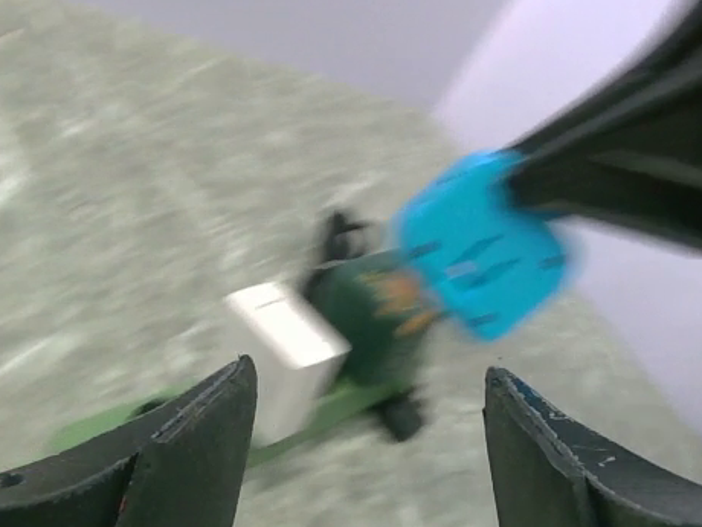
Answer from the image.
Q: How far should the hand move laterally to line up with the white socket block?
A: 3.8cm to the left
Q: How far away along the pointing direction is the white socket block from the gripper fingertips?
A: approx. 7.5cm
